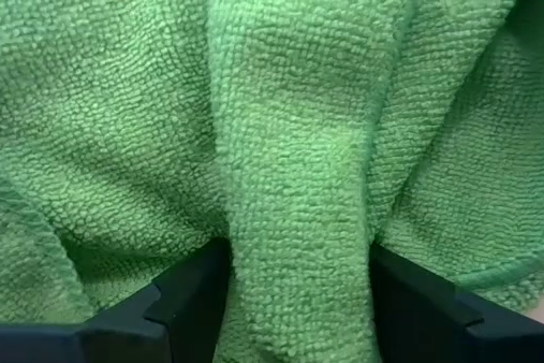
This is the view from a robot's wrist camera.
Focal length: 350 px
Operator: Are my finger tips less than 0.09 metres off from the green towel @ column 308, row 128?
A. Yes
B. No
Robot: A.
